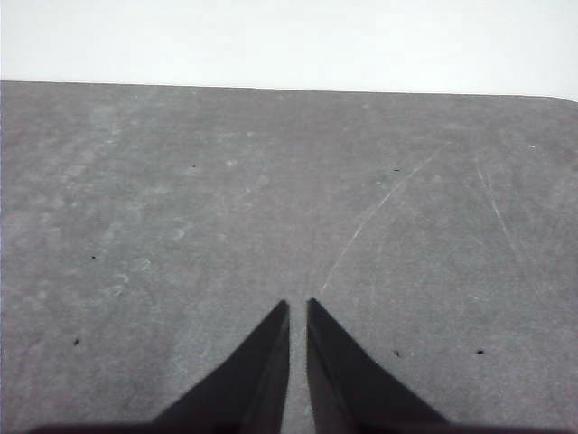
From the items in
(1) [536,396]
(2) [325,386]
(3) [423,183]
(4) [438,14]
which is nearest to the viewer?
(2) [325,386]

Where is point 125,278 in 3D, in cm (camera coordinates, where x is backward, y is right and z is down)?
(-29.9, -12.5, 4.5)

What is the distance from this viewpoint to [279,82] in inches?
26.27

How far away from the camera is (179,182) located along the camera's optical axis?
16.46 inches

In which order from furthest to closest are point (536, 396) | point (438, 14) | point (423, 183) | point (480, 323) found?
point (438, 14), point (423, 183), point (480, 323), point (536, 396)

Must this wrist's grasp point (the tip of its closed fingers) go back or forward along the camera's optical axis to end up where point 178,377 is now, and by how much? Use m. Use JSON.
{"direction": "forward", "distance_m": 0.110}

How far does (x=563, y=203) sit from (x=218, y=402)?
0.437m

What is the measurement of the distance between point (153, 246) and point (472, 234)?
27.3 centimetres

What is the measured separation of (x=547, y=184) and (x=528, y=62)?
1.003ft

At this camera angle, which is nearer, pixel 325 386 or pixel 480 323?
pixel 325 386

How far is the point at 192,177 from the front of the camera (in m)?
0.428

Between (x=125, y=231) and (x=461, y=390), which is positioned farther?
(x=125, y=231)

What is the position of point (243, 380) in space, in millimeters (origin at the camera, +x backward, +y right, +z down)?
(-79, -10, 32)

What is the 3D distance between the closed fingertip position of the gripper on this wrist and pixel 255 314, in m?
0.158

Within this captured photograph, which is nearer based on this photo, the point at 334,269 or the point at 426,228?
the point at 334,269

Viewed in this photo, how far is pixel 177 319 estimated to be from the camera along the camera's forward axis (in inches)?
10.55

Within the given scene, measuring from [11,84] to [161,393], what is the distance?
0.658 m

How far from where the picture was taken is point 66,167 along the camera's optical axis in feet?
1.423

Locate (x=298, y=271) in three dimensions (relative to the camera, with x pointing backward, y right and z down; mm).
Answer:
(-311, 2, 43)

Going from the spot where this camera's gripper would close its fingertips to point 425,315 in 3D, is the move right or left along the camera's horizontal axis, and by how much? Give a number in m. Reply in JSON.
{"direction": "right", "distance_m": 0.087}

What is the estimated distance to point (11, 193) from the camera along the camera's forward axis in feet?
1.271

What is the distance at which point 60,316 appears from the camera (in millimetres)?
266

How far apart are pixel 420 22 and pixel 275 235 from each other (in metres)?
0.453

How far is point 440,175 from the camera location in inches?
17.64

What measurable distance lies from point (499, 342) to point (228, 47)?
1.840 ft

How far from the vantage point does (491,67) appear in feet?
2.121

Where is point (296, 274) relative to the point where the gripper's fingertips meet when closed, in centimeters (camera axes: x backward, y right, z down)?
(-18.6, -0.1, 1.5)
